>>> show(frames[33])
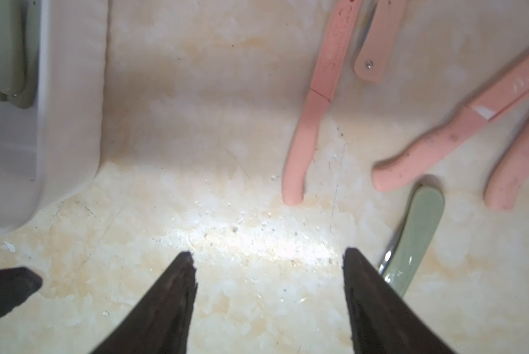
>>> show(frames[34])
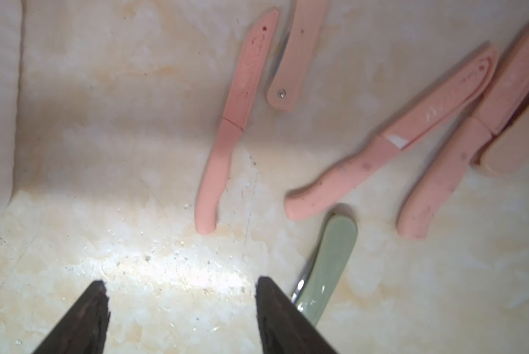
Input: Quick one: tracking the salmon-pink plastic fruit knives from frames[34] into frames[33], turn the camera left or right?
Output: Right
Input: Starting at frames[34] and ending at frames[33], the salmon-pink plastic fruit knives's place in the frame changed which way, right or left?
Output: Right
